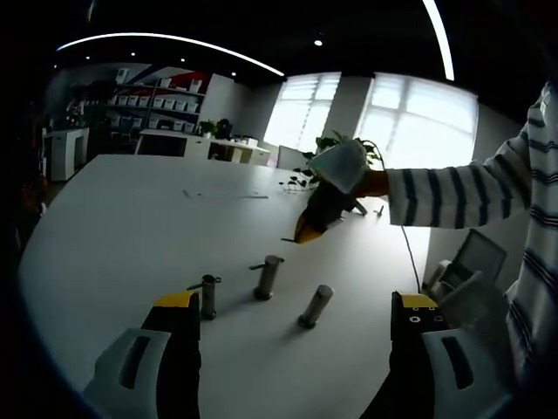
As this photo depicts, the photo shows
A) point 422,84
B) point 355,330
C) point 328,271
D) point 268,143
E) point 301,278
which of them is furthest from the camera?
point 268,143

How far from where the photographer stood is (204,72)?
3590 mm

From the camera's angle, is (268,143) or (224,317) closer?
(224,317)

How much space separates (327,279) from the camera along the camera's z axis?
320 mm

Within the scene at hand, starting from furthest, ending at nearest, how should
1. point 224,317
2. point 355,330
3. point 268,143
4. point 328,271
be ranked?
point 268,143, point 328,271, point 355,330, point 224,317

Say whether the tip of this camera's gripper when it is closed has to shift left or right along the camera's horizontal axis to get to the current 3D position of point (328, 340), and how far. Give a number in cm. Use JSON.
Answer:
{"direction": "right", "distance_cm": 4.3}

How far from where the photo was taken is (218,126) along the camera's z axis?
3114 millimetres

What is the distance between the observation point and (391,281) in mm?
370

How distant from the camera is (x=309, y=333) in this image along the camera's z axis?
0.200m

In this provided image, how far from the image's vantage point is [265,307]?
0.221 meters

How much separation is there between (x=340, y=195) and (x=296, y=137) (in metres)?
3.572

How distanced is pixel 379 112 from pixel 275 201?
102.30 inches

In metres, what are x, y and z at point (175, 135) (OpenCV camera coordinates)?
(-1.862, -1.242, 2.331)

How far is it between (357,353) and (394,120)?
111.58 inches

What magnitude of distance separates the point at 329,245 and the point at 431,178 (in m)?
0.290

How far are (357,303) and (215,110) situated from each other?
556.9cm

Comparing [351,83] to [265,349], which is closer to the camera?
[265,349]

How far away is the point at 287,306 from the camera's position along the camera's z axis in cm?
23.5

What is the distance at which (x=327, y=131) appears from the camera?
112.80 inches

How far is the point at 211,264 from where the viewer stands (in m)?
0.262

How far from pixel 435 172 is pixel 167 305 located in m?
0.373

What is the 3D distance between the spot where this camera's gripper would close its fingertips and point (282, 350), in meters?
0.110

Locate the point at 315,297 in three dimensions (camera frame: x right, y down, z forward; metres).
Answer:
(0.027, 0.096, 0.195)

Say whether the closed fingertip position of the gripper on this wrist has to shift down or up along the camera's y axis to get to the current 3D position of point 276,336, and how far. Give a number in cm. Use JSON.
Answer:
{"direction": "down", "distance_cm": 8.7}

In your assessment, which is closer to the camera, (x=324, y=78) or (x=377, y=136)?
(x=377, y=136)

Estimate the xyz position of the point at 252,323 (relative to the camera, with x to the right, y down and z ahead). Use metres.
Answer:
(-0.048, 0.133, 0.191)

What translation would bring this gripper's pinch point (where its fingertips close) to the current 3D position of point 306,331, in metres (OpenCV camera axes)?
(0.015, 0.093, 0.086)
